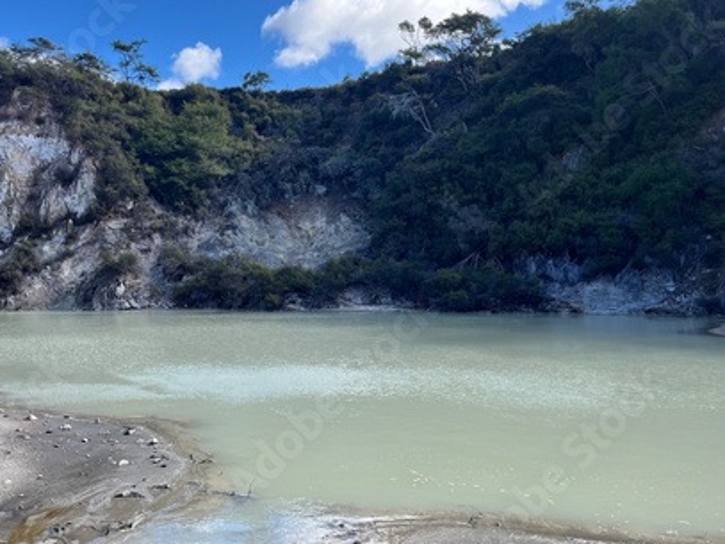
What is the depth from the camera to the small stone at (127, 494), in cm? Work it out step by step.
Edges: (114, 496), (143, 495)
True span across the view ≈ 34.5 cm
Apparent span = √((143 - 114)² + (496 - 495)²) = 29 px
Focal length ≈ 720 px
Depth = focal length · true span / apparent span = 720 · 34.5 / 29 = 856.6 cm
